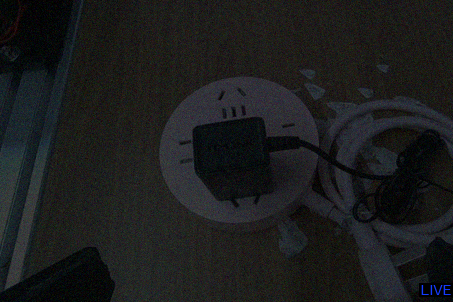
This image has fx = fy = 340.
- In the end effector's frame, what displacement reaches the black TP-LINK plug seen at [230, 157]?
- Left: 17 millimetres / up: 0 millimetres / forward: 66 millimetres.
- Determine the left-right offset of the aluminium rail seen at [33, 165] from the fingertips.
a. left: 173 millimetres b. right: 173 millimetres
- a
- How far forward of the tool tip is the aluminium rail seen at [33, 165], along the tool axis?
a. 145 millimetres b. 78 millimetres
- a
